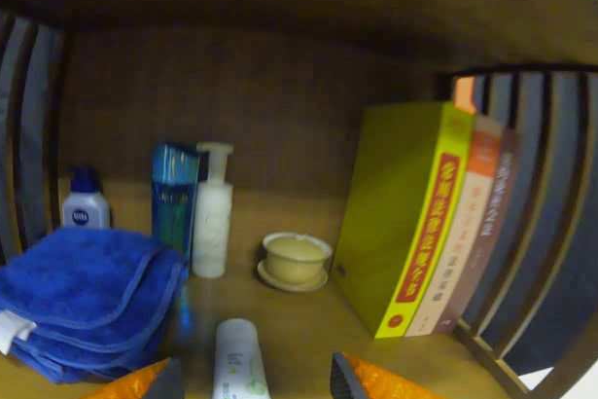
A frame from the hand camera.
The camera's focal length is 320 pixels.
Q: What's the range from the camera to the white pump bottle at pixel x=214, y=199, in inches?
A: The depth is 15.1 in.
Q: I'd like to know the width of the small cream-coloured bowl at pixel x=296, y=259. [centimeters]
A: Somewhere near 6.9 cm.
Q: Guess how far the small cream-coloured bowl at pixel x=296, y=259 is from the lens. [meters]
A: 0.375 m.
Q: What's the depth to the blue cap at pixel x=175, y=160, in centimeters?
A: Roughly 33.6 cm from the viewpoint.
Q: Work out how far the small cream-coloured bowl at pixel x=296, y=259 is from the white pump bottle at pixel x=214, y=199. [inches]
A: Looks like 5.1 in.
